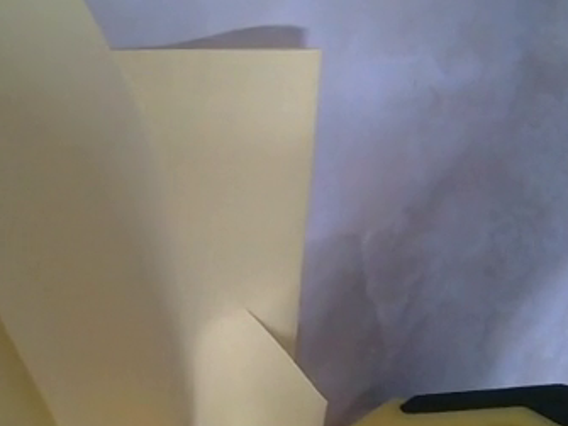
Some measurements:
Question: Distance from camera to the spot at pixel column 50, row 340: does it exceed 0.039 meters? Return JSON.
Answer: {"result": true}

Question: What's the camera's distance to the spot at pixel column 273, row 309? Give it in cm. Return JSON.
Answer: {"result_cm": 12.5}

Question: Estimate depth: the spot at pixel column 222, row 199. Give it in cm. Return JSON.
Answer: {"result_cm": 10.9}

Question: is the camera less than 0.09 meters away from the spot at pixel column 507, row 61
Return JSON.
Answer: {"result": false}

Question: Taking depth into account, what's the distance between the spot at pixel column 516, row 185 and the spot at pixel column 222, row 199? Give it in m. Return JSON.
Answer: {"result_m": 0.108}

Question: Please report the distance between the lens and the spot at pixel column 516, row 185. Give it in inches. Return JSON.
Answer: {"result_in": 7.4}

